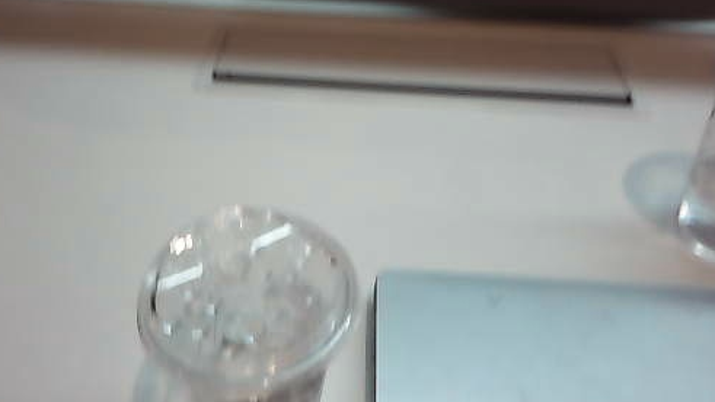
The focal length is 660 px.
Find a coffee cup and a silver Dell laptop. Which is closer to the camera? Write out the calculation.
Coffee cup: at (246, 313), depth ≈ 27.3 cm
Silver Dell laptop: at (540, 401), depth ≈ 34.5 cm
Depths: 27.3 < 34.5
Closer to the camera: coffee cup
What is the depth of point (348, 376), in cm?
37.6
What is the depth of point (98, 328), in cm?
39.9
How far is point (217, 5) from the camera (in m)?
0.710
